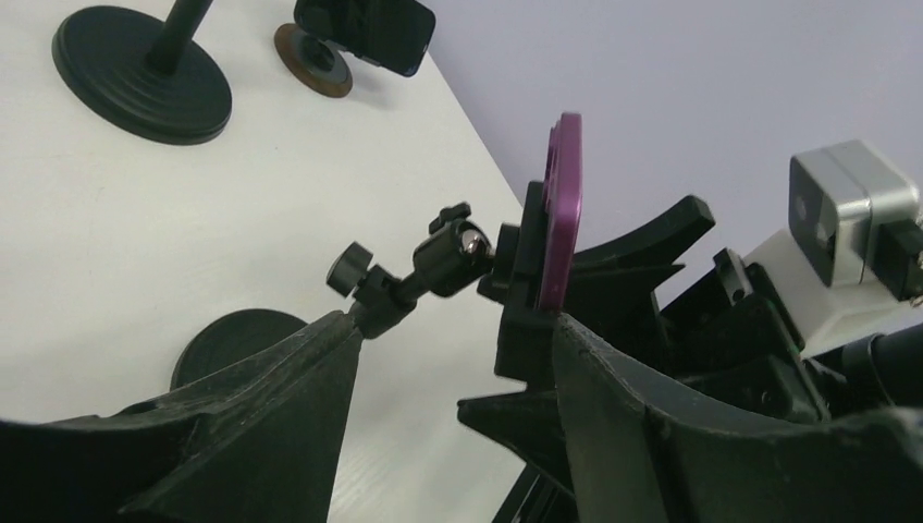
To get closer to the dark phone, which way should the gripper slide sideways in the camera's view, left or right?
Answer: Left.
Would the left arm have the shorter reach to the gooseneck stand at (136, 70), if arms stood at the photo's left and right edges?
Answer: Yes.
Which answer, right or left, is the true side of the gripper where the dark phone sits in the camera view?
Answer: Left.
